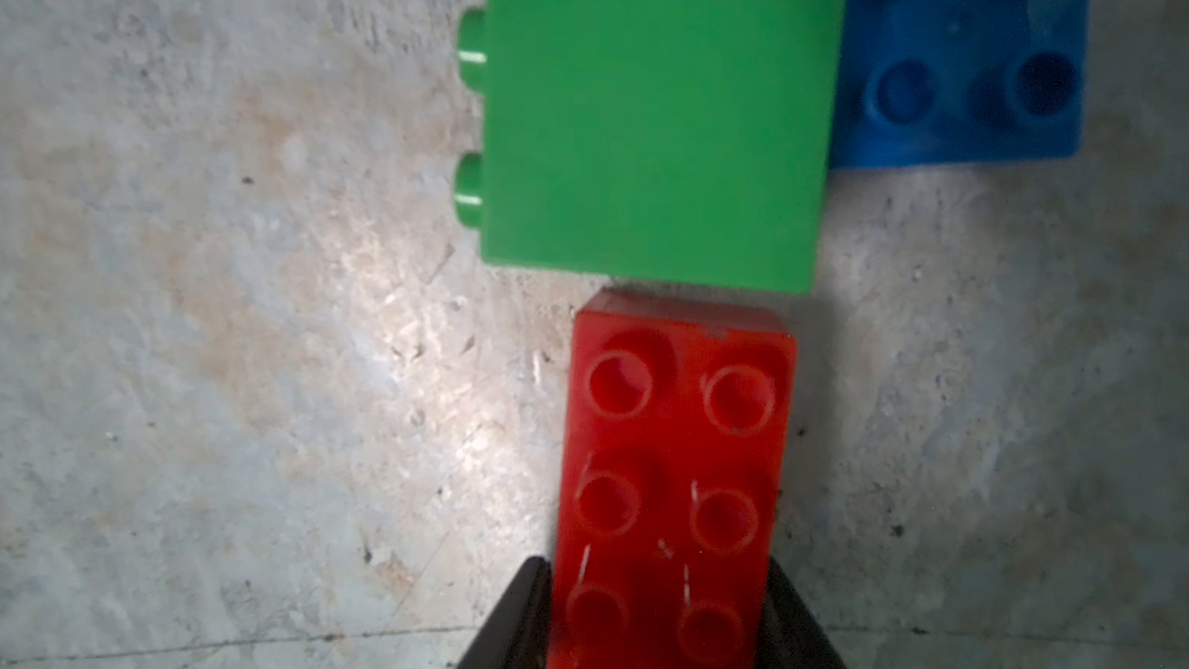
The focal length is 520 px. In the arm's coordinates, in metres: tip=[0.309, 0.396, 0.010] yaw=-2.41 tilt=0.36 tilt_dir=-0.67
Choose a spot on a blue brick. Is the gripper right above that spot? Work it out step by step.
Blue brick: pixel (957, 34)
Where the gripper would land: (640, 586)
Offset right in the image ≈ 0.040 m
Offset up in the image ≈ 0.084 m
Image right, in the arm's axes = (cos(yaw), sin(yaw)) = (cos(-2.41), sin(-2.41)) = (-0.744, -0.668)
Image up, in the arm's axes = (-sin(yaw), cos(yaw)) = (0.668, -0.744)
Move = offset right * image right + offset up * image up = 0.040 * (-0.744, -0.668) + 0.084 * (0.668, -0.744) = (0.026, -0.089) m
Target = tip + move = (0.309, 0.396) + (0.026, -0.089) = (0.335, 0.307) m
Distance to move = sqrt(0.026^2 + (-0.089)^2) = 0.093 m
Lined up (within 0.02 m)? 0.093 >= 0.02, so no
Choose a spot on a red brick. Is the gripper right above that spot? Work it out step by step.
Red brick: pixel (672, 473)
Where the gripper would land: (640, 586)
Offset right in the image ≈ 0.006 m
Offset up in the image ≈ 0.029 m
Image right, in the arm's axes = (cos(yaw), sin(yaw)) = (cos(-2.41), sin(-2.41)) = (-0.744, -0.668)
Image up, in the arm's axes = (-sin(yaw), cos(yaw)) = (0.668, -0.744)
Move = offset right * image right + offset up * image up = 0.006 * (-0.744, -0.668) + 0.029 * (0.668, -0.744) = (0.015, -0.026) m
Target = tip + move = (0.309, 0.396) + (0.015, -0.026) = (0.324, 0.370) m
Distance to move = sqrt(0.015^2 + (-0.026)^2) = 0.030 m
Lined up (within 0.02 m)? 0.030 >= 0.02, so no
